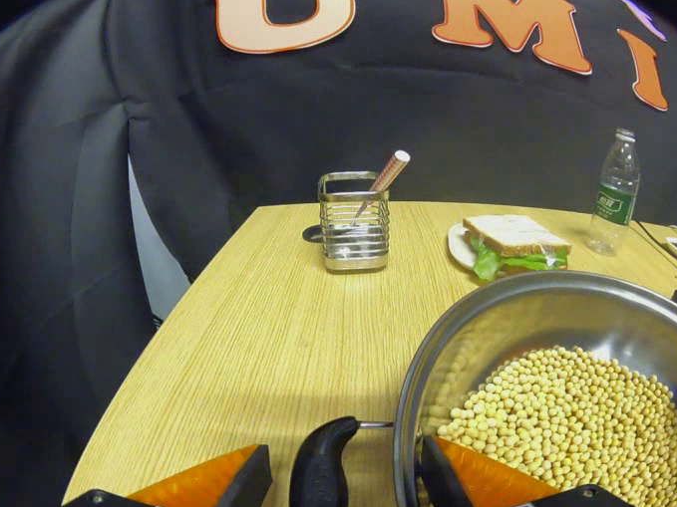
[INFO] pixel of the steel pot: x=574, y=309
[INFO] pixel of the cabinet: not in view
